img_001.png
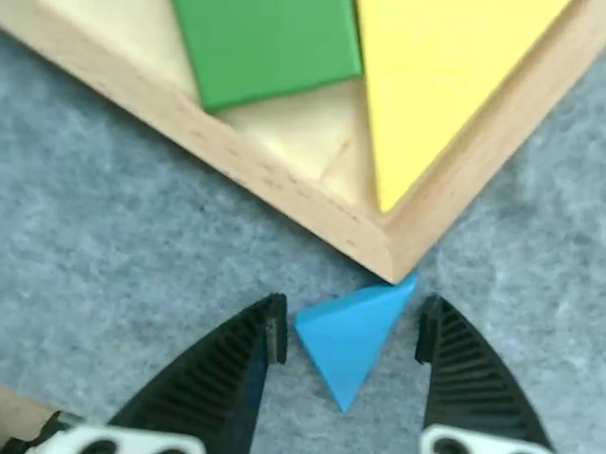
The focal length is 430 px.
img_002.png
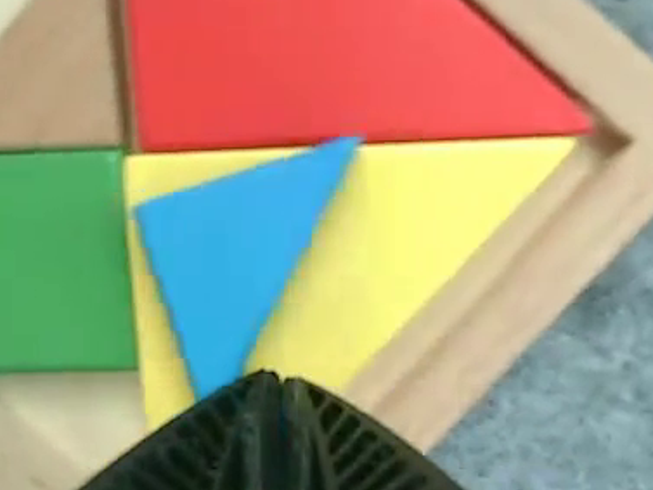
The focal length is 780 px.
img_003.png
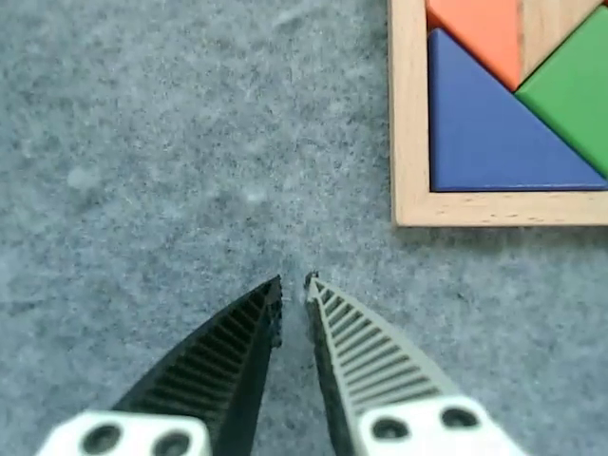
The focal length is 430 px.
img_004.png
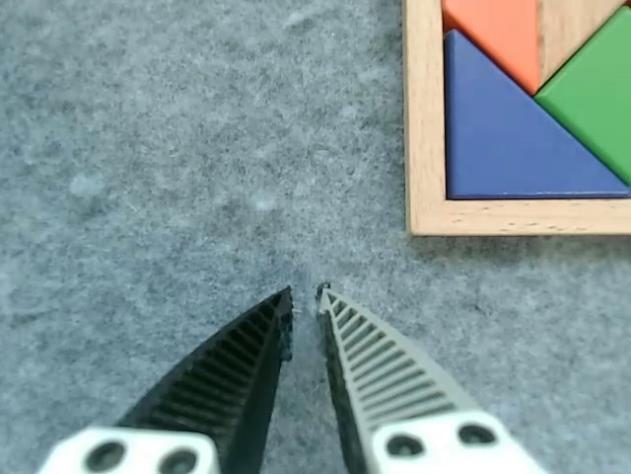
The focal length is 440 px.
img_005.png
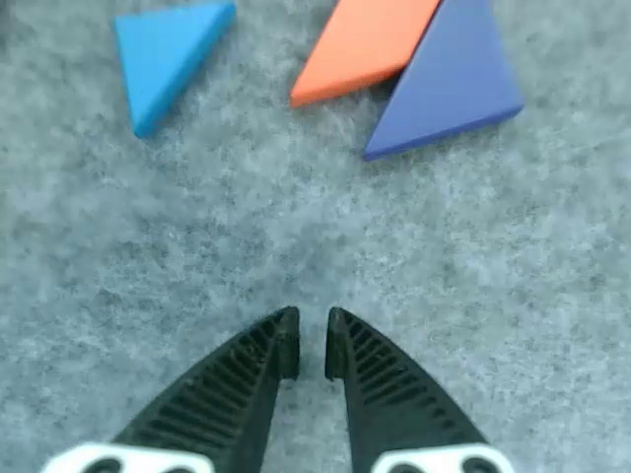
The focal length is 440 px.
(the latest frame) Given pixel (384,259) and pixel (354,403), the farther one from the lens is pixel (384,259).
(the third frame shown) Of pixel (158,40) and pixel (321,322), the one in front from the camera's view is pixel (321,322).
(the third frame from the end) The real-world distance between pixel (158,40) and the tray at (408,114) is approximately 0.081 m.
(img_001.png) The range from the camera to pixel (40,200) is 0.110 m.
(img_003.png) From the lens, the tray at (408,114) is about 0.121 m away.
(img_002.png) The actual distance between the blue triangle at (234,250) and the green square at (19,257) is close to 0.034 m.
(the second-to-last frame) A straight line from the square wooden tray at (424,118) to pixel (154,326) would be 0.098 m long.
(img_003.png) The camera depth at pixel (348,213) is 0.129 m.
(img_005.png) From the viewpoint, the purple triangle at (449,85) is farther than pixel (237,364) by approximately 0.023 m.
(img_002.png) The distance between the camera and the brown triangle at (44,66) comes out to 0.118 m.
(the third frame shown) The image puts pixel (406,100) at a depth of 0.121 m.
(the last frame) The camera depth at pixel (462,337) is 0.125 m.
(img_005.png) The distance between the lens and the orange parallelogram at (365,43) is 0.123 m.
